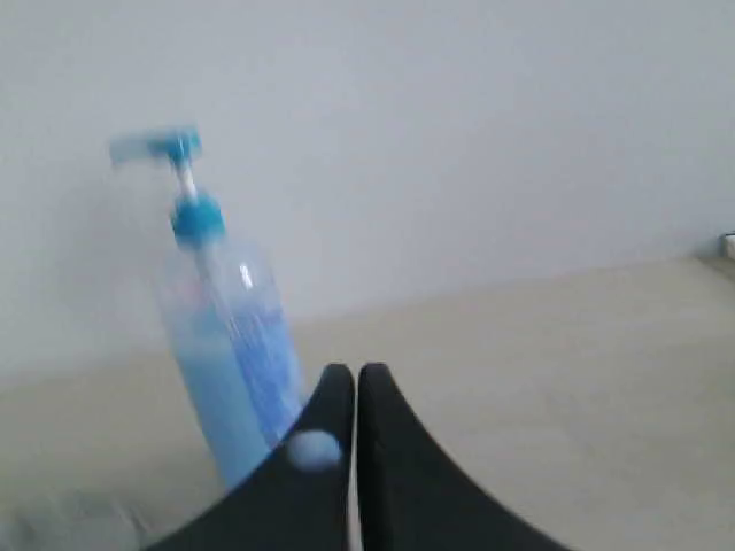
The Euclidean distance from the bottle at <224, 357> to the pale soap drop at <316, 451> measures 0.33 m.
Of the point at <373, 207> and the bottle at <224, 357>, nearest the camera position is the bottle at <224, 357>.
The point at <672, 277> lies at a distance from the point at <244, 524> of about 0.68 m.
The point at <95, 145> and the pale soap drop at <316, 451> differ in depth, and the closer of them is the pale soap drop at <316, 451>.
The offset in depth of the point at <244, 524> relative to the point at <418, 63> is -0.51 m.
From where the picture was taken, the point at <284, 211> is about 0.64 m away.
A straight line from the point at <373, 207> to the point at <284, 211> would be 0.10 m long.
